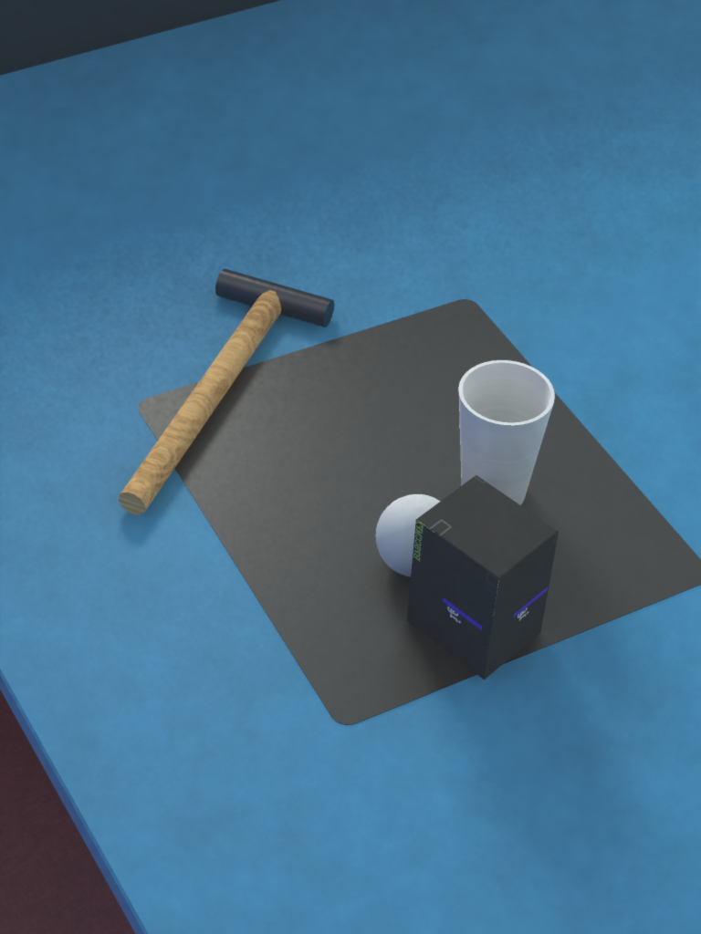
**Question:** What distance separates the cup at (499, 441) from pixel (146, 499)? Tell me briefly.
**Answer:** distance from the cup at (499, 441) to pixel (146, 499) is roughly 0.29m

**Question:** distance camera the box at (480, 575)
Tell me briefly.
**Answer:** The scene depth at the box at (480, 575) is 1.28m.

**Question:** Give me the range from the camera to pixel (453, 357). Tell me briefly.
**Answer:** The photo places pixel (453, 357) at a depth of 1.61m.

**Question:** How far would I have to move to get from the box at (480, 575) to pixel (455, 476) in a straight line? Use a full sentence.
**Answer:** As the crow flies, the box at (480, 575) to pixel (455, 476) is 0.23m.

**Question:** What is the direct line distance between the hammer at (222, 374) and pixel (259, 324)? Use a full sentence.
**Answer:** The direct distance between the hammer at (222, 374) and pixel (259, 324) works out to 0.08m.

